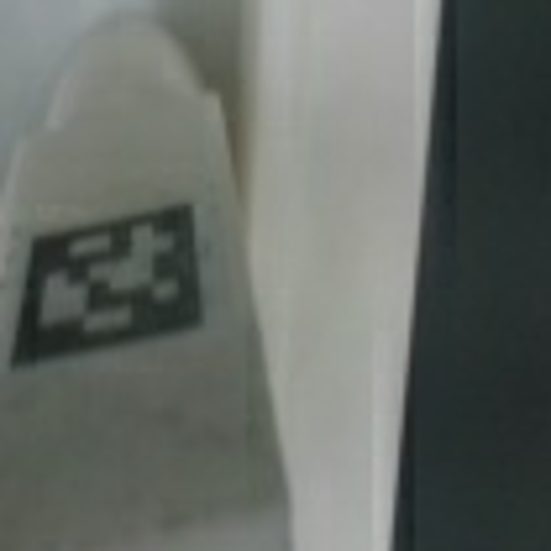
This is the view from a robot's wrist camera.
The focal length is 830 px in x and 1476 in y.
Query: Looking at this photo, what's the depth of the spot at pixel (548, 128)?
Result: About 17 centimeters
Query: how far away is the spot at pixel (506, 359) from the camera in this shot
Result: About 18 centimeters
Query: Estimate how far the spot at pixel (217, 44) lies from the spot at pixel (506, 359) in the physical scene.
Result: About 7 centimeters
